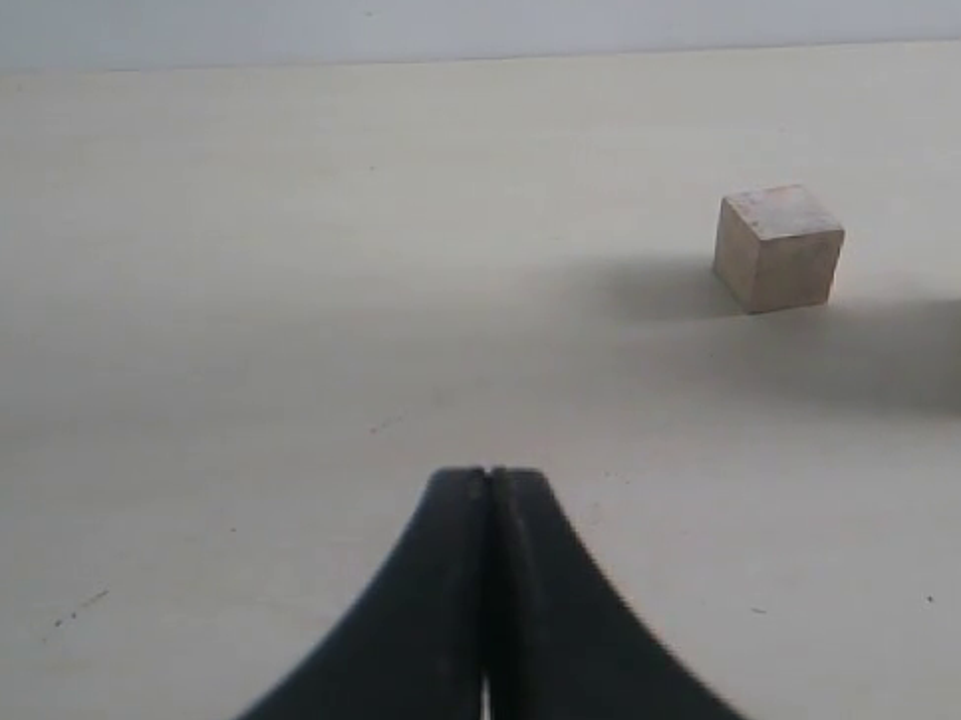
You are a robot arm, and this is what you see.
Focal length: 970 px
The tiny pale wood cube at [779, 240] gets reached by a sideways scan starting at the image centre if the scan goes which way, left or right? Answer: right
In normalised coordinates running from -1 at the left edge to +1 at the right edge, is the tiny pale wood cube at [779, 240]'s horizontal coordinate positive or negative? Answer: positive
